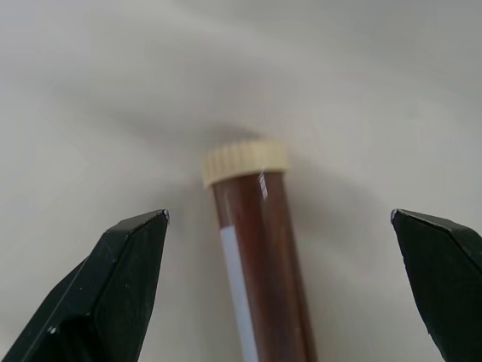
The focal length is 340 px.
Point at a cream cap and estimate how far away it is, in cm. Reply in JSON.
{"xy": [251, 157], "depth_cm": 12.0}
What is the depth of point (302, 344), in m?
0.120
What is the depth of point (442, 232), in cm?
7.7
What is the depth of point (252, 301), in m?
0.120
